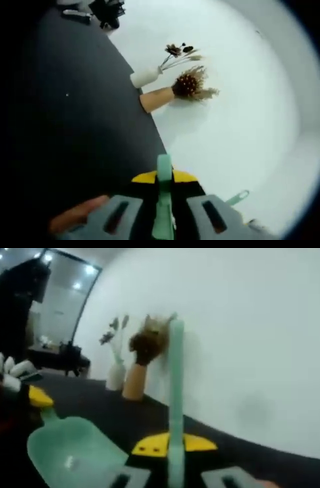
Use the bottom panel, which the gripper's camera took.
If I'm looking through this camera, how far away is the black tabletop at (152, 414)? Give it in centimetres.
43.5 centimetres or so.
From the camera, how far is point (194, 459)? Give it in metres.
0.070 metres or so.
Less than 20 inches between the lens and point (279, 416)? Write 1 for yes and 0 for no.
1
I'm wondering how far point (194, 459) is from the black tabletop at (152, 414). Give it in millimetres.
I get 379 millimetres.
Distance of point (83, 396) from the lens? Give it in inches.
It's 16.0 inches away.
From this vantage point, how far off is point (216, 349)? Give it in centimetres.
Its depth is about 45.2 centimetres.
